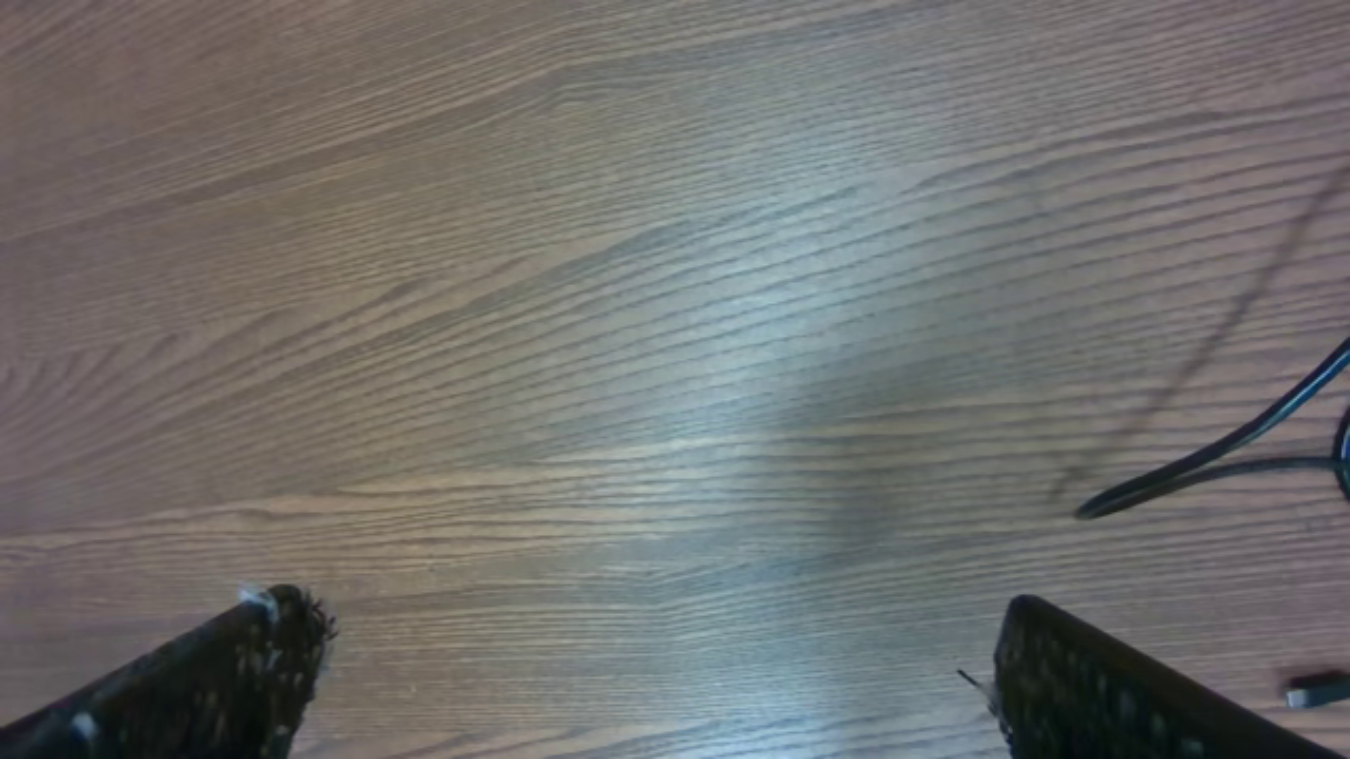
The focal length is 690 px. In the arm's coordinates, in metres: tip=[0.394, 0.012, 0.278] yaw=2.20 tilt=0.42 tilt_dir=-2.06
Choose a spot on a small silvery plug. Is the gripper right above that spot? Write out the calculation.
Small silvery plug: at (1313, 690)
Going straight down, the gripper lands at: (772, 413)
Error right in the picture ≈ 0.255 m
Error up in the picture ≈ -0.125 m
Picture right, in the arm's axes = (cos(yaw), sin(yaw)) = (cos(2.20), sin(2.20)) = (-0.589, 0.808)
Picture up, in the arm's axes = (-sin(yaw), cos(yaw)) = (-0.808, -0.589)
Move = error right · picture right + error up · picture up = 0.255 · (-0.589, 0.808) + (-0.125) · (-0.808, -0.589) = (-0.049, 0.280) m
Target = tip + move = (0.394, 0.012) + (-0.049, 0.280) = (0.345, 0.292) m
Distance to move = √((-0.049)² + 0.280²) = 0.284 m
Lined up (within 0.02 m)? 0.284 ≥ 0.02, so no
